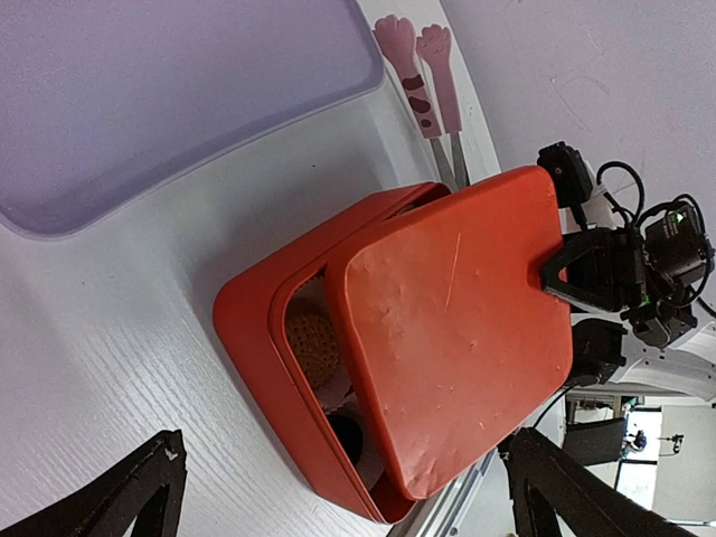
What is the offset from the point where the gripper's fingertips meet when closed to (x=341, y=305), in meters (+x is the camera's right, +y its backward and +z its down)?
(-0.002, -0.076, -0.033)

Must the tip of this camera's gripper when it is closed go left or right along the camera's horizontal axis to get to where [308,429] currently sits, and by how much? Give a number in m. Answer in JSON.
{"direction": "left", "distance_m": 0.020}

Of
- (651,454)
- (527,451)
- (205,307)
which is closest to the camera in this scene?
(527,451)

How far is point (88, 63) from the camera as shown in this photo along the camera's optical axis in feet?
0.463

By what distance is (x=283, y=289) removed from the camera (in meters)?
0.164

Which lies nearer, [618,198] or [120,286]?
[120,286]

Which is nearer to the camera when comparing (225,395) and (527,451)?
(527,451)

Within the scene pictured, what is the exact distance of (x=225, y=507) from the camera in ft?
0.606

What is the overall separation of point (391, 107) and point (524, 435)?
305mm

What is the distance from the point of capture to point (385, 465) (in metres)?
0.199

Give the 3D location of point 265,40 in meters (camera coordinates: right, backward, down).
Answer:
(-0.055, -0.224, -0.149)

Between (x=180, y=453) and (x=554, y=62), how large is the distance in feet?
1.933

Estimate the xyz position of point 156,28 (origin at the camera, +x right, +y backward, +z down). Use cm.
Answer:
(-10.7, -16.6, -13.0)

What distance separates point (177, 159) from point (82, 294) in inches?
3.29

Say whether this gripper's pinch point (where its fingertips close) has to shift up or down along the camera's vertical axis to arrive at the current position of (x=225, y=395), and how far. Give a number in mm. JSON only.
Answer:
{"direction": "down", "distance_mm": 21}

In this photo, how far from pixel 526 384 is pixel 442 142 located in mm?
253

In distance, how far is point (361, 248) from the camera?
17.2cm

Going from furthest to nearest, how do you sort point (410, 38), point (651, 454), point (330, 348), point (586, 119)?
point (651, 454) → point (586, 119) → point (410, 38) → point (330, 348)

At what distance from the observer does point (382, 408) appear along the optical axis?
0.186 meters

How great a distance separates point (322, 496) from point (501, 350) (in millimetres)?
157

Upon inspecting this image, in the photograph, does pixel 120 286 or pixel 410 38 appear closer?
pixel 120 286

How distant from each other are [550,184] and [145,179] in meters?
0.253

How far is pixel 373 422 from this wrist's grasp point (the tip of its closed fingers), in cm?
10.2

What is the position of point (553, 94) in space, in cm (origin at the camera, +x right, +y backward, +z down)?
(29.8, -46.0, -24.2)

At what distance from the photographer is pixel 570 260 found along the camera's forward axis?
241mm

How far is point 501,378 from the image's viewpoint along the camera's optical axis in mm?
230

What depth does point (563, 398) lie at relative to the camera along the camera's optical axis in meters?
0.776
